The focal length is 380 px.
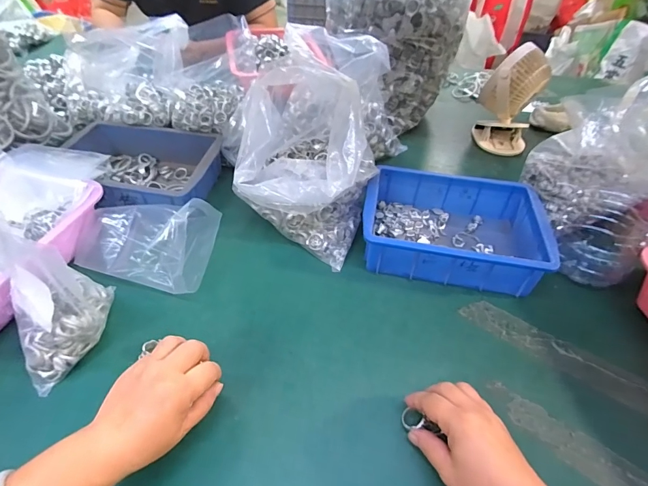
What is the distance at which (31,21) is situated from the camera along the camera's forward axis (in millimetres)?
1012

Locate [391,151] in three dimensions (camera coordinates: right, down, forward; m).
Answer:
(0.130, -0.179, 0.732)

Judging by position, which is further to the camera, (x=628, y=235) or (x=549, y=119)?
(x=549, y=119)

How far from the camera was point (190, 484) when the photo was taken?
341 mm

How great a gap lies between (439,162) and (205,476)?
656 mm

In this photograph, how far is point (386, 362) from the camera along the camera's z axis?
44.0cm

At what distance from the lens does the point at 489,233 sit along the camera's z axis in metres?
0.61

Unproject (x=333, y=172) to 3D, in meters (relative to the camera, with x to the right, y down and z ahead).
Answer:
(0.012, -0.090, 0.479)

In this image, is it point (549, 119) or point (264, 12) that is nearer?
point (549, 119)

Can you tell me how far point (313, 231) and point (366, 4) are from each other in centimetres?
46.5

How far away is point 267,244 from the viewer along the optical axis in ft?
1.85

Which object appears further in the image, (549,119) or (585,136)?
(549,119)

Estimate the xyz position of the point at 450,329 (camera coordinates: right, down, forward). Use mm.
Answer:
(156, 106, 472)

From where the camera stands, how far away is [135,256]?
1.583ft

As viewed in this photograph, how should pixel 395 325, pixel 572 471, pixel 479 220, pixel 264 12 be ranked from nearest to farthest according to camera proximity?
pixel 572 471 → pixel 395 325 → pixel 479 220 → pixel 264 12

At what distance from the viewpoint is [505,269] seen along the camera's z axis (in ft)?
1.57

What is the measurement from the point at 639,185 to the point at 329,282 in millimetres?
480

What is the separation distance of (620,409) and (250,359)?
16.08 inches

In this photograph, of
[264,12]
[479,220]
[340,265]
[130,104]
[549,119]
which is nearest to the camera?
[340,265]

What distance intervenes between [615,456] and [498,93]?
0.59 meters

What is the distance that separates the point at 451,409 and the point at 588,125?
437 millimetres

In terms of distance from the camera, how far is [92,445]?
29.0 centimetres

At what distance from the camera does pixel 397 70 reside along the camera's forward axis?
74.3 cm
